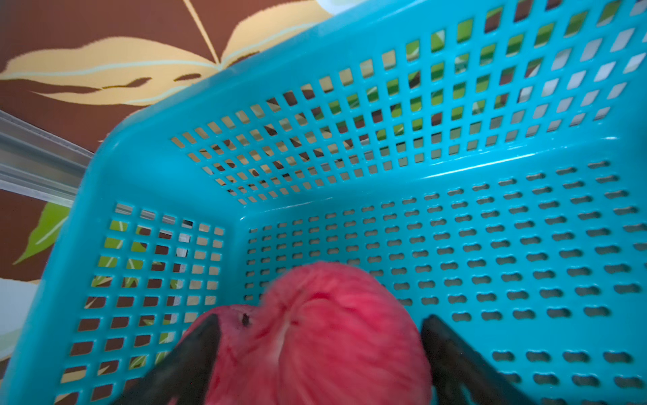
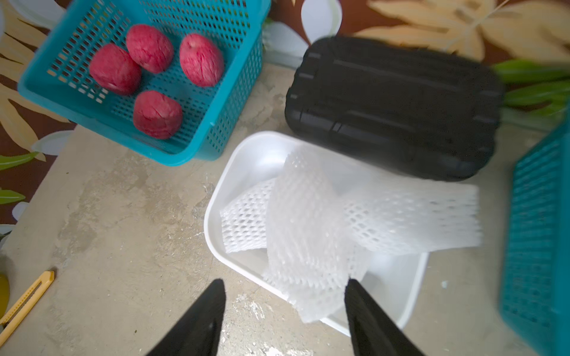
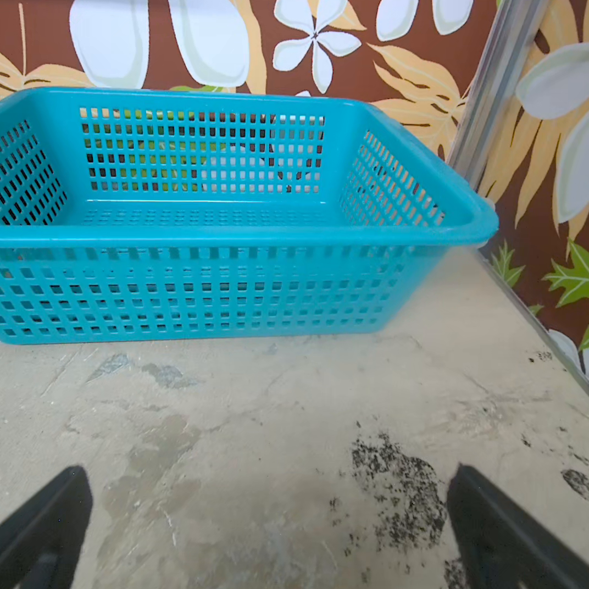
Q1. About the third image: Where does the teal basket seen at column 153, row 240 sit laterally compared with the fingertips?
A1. Roughly 5.7 cm to the left for the teal basket seen at column 153, row 240.

